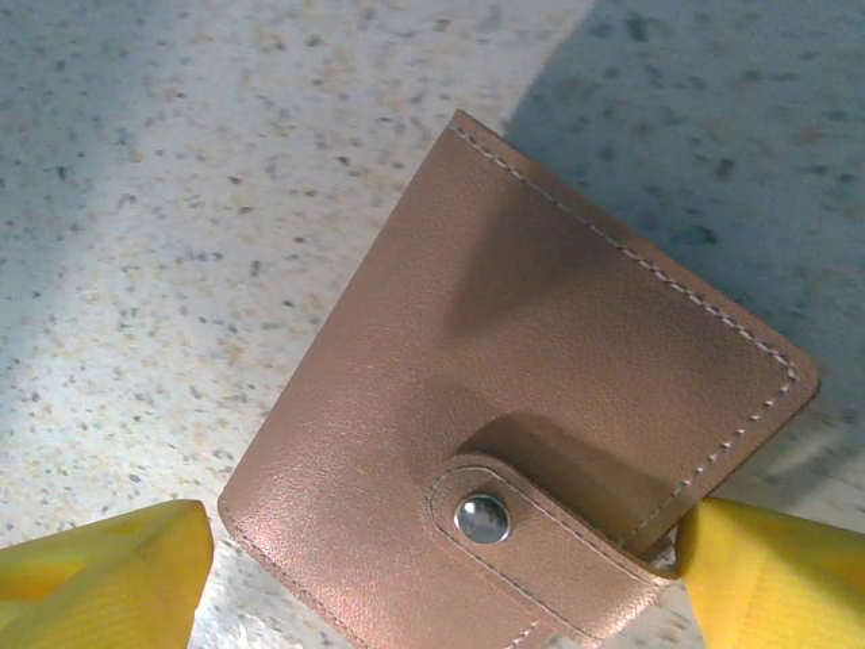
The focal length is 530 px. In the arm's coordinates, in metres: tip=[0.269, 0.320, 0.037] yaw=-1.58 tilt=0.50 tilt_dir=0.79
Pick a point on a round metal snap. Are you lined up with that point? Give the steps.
Round metal snap: at (484, 517)
Spot straight below the gripper: (445, 522)
Error right in the image: about 0.007 m
Error up in the image: about 0.002 m
Image right, in the arm's axes = (cos(yaw), sin(yaw)) = (cos(-1.58), sin(-1.58)) = (-0.009, -1.000)
Image up, in the arm's axes = (-sin(yaw), cos(yaw)) = (1.000, -0.009)
Move = error right * image right + error up * image up = 0.007 * (-0.009, -1.000) + 0.002 * (1.000, -0.009) = (0.002, -0.007) m
New position = tip + move = (0.269, 0.320) + (0.002, -0.007) = (0.271, 0.313) m
Length of the move = sqrt(0.002^2 + (-0.007)^2) = 0.007 m
Lined up (within 0.02 m)? 0.007 < 0.02, so yes
